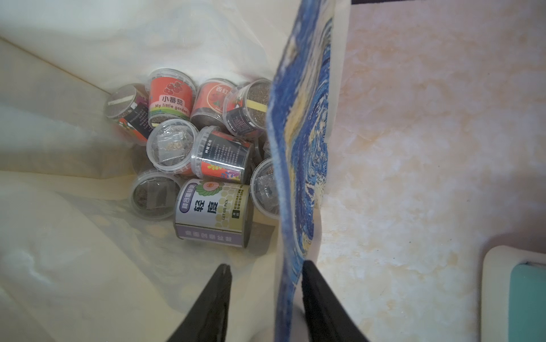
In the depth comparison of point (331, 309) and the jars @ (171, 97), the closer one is point (331, 309).
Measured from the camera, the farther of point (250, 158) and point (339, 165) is point (339, 165).
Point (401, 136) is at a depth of 13 in.
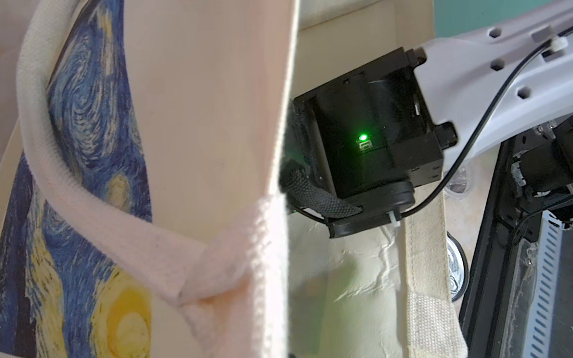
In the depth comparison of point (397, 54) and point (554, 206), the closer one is point (397, 54).
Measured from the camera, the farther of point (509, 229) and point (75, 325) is point (509, 229).
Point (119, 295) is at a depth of 6 in.
